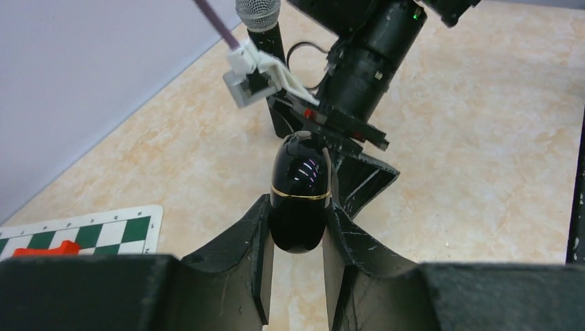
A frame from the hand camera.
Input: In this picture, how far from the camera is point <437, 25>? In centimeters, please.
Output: 62.5
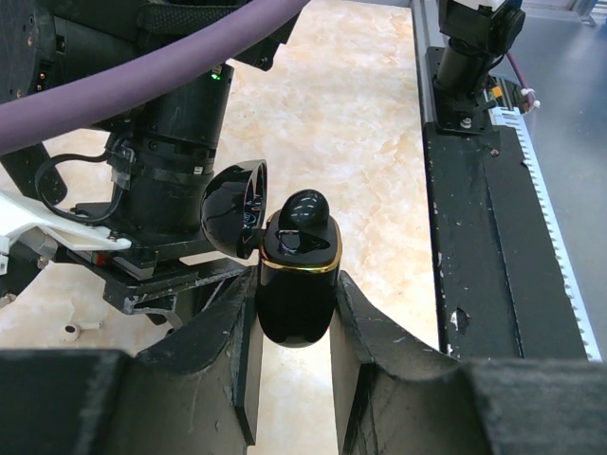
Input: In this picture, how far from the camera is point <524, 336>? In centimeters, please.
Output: 34.8
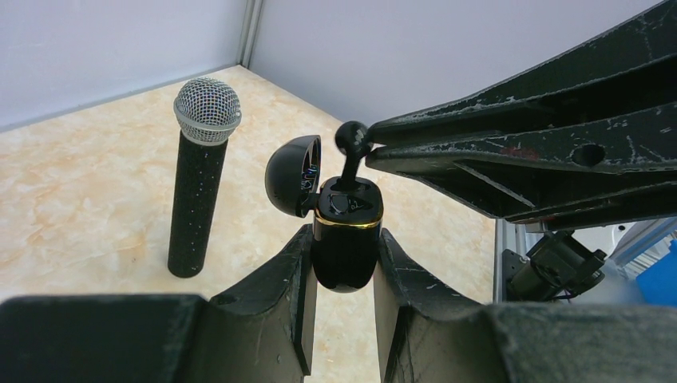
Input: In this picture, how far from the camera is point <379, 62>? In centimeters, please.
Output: 78.5
